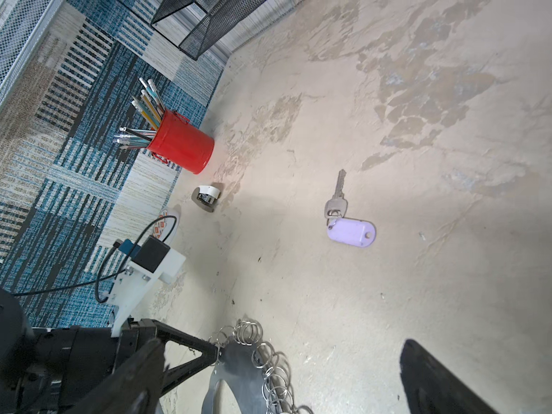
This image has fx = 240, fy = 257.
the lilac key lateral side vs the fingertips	right
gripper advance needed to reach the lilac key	13.4 centimeters
